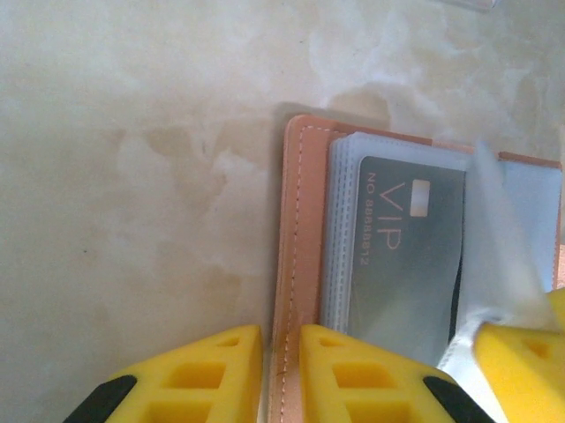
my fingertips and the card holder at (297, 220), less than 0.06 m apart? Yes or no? yes
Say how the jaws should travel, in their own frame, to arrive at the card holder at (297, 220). 0.005 m right, 0.029 m up, 0.015 m forward
